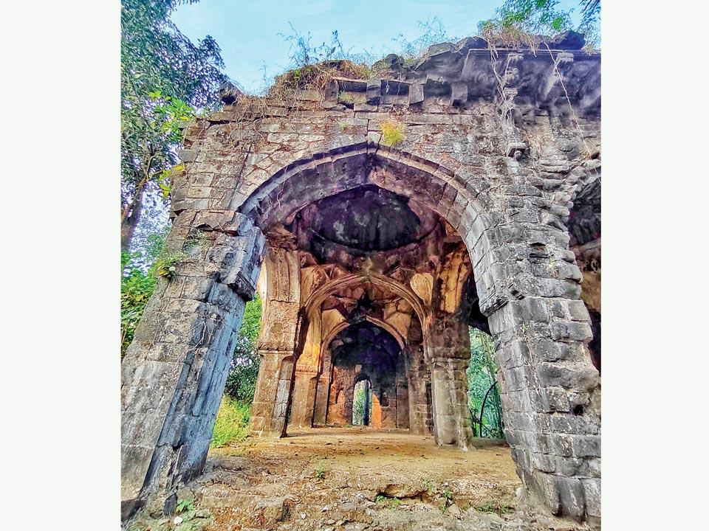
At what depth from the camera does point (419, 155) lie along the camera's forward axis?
4816 millimetres

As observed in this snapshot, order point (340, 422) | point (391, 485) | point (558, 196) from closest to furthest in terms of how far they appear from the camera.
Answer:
point (391, 485)
point (558, 196)
point (340, 422)

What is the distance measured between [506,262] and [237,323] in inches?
129

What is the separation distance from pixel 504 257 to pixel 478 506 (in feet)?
8.47

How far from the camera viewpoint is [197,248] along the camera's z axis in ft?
13.8

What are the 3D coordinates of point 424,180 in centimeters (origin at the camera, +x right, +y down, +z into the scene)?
(97, -119, 492)

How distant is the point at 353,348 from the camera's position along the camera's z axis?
18.3 metres

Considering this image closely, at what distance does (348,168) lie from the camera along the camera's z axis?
5.07 metres

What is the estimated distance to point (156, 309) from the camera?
3879mm

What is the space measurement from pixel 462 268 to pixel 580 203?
174 inches

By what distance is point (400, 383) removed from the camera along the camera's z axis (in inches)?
641

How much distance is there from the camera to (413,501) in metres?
3.51

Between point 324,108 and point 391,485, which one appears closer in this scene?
point 391,485

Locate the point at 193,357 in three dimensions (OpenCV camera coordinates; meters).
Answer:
(-1.64, 0.94, 3.75)

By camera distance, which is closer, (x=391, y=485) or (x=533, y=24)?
(x=391, y=485)

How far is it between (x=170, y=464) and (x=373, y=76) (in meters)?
5.40

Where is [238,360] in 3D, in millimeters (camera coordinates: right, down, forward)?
(-4910, 4020, 15401)

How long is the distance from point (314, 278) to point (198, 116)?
20.4 feet

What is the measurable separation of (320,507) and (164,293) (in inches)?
105

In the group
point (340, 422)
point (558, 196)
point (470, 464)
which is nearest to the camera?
point (558, 196)

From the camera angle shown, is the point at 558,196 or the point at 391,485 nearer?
the point at 391,485

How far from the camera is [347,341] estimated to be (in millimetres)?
17367

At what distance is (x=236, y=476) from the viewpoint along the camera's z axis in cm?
408
